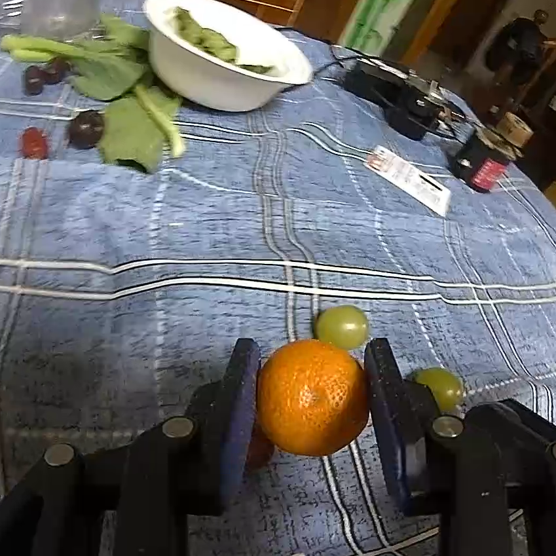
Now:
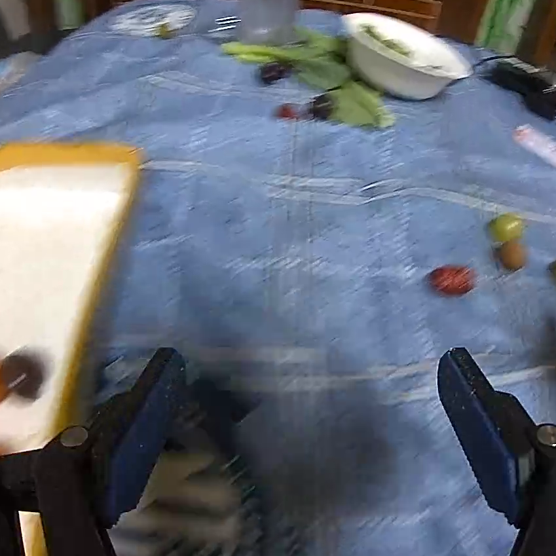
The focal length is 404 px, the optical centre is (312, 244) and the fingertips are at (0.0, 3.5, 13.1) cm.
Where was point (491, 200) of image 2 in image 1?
[318, 278]
